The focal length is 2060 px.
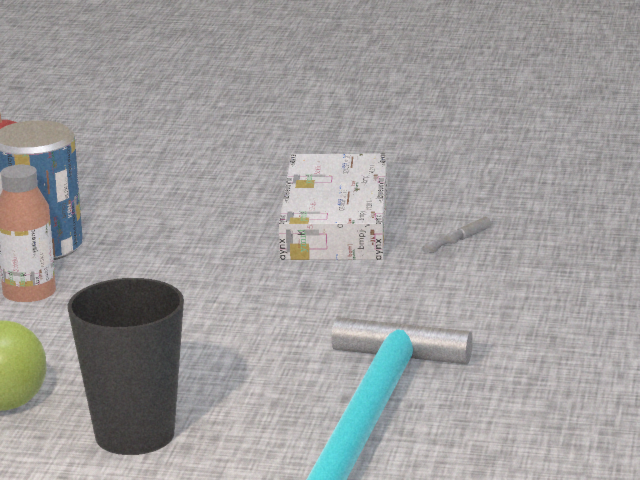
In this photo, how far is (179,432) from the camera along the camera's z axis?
1.555m

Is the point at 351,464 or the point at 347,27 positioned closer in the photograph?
the point at 351,464

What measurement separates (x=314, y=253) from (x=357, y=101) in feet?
1.310

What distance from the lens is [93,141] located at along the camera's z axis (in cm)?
210.2

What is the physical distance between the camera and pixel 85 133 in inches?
83.60

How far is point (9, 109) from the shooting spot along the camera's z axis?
2192 mm

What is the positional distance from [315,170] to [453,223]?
0.139 metres

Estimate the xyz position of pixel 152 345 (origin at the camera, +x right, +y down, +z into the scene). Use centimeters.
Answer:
(-12.0, 7.6, 148.3)

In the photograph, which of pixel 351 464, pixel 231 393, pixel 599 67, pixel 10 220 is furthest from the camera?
pixel 599 67

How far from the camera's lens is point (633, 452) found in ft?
4.963

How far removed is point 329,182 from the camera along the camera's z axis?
74.71 inches

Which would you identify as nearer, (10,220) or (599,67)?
(10,220)

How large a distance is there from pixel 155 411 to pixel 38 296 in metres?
0.291

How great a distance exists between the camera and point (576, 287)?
1767mm

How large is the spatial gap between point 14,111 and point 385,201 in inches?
19.14

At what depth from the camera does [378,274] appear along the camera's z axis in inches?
70.85

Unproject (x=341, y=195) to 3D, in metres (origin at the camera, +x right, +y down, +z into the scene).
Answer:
(0.019, -0.040, 1.869)
